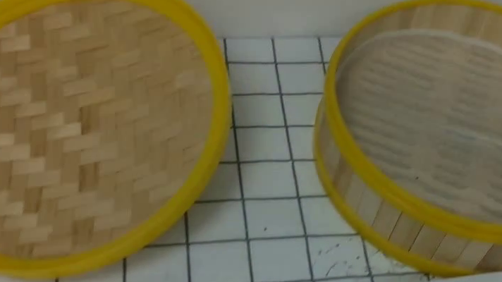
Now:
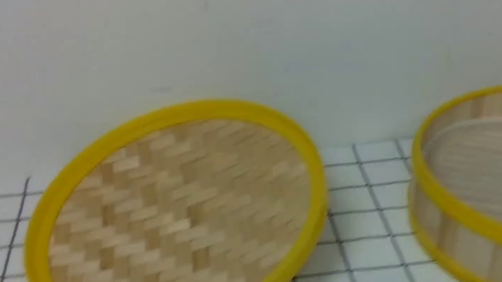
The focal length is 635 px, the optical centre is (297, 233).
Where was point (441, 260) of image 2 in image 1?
[333, 197]
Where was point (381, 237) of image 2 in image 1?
[282, 161]
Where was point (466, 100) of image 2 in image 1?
[390, 13]
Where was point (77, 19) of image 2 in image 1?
out of view
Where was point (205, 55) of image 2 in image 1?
out of view
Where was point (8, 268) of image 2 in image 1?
out of view
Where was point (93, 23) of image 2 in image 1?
out of view
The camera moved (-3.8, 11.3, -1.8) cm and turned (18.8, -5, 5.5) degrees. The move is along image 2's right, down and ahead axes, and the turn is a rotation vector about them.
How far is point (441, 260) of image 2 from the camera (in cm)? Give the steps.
Same point in image 1: (333, 197)
Lens distortion: small
Corrected for the turn = (333, 197) rotated by (-18.8, 5, -5.5) degrees = (398, 404)
Shift in y = 404 − 260 = 144 px
Pixels from centre = 404 − 233 = 171 px
Depth = (focal length × move down − pixels from centre × move ahead) / shift = (635 × 11.3 − 171 × (-1.8)) / 144 = (7175.5 − (-307.8)) / 144 = 7483.3 / 144 = 52.0 cm
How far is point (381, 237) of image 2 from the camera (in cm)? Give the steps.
Same point in image 1: (282, 161)
Lens distortion: small
Corrected for the turn = (282, 161) rotated by (-18.8, 5, -5.5) degrees = (341, 371)
Shift in y = 371 − 237 = 134 px
Pixels from centre = 371 − 233 = 138 px
Depth = (focal length × move down − pixels from centre × move ahead) / shift = (635 × 11.3 − 138 × (-1.8)) / 134 = (7175.5 − (-248.4)) / 134 = 7423.9 / 134 = 55.4 cm
